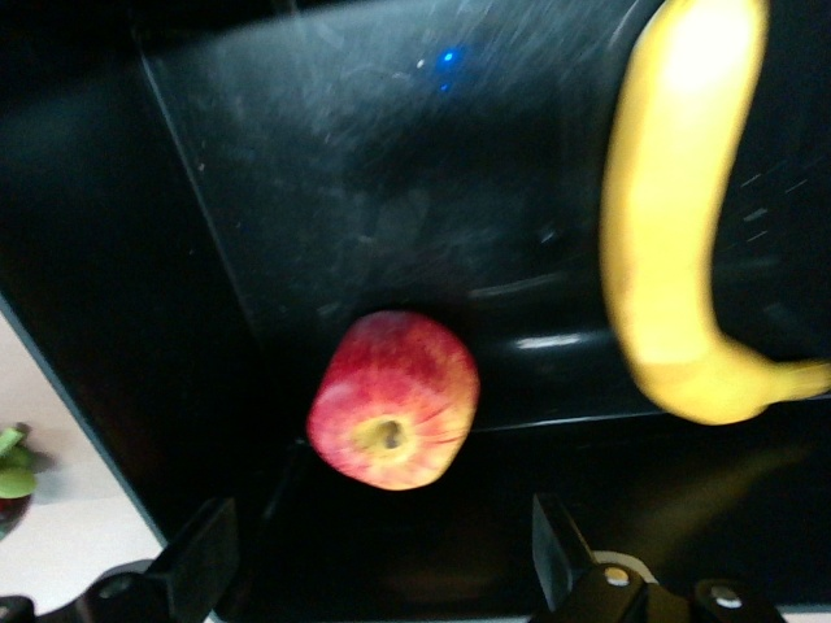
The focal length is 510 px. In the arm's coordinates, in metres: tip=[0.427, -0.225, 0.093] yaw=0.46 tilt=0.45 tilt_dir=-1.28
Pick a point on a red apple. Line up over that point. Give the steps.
Red apple: at (395, 401)
Where the gripper would land: (399, 430)
Gap right in the picture ~ -0.001 m
Gap up in the picture ~ 0.014 m
Picture right, in the arm's axes = (cos(yaw), sin(yaw)) = (cos(0.46), sin(0.46)) = (0.896, 0.444)
Picture up, in the arm's axes = (-sin(yaw), cos(yaw)) = (-0.444, 0.896)
Move = gap right * picture right + gap up * picture up = -0.001 * (0.896, 0.444) + 0.014 * (-0.444, 0.896) = (-0.007, 0.012) m
Target = tip + move = (0.427, -0.225) + (-0.007, 0.012) = (0.420, -0.213) m
Distance to move = sqrt((-0.007)**2 + 0.012**2) = 0.014 m
Lined up to begin with (within 0.02 m)? 0.014 < 0.02, so yes
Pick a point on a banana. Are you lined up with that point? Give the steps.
Banana: at (675, 221)
Where the gripper would land: (399, 430)
Gap right in the picture ~ 0.098 m
Gap up in the picture ~ 0.075 m
Picture right, in the arm's axes = (cos(yaw), sin(yaw)) = (cos(0.46), sin(0.46)) = (0.896, 0.444)
Picture up, in the arm's axes = (-sin(yaw), cos(yaw)) = (-0.444, 0.896)
Move = gap right * picture right + gap up * picture up = 0.098 * (0.896, 0.444) + 0.075 * (-0.444, 0.896) = (0.055, 0.111) m
Target = tip + move = (0.427, -0.225) + (0.055, 0.111) = (0.482, -0.114) m
Distance to move = sqrt(0.055**2 + 0.111**2) = 0.124 m
Lined up (within 0.02 m)? 0.124 >= 0.02, so no
